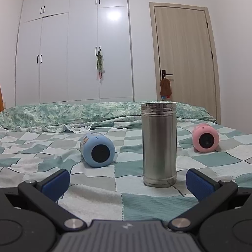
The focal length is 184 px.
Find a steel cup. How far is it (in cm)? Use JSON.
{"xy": [159, 144], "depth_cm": 30.0}
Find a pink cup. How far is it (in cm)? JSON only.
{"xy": [205, 141], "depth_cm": 49.4}
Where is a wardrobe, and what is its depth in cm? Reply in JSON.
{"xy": [75, 42], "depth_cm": 225.6}
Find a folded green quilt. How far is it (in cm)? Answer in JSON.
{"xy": [79, 114], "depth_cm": 122.5}
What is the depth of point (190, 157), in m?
0.455
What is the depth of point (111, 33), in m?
2.253
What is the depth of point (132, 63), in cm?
230.3
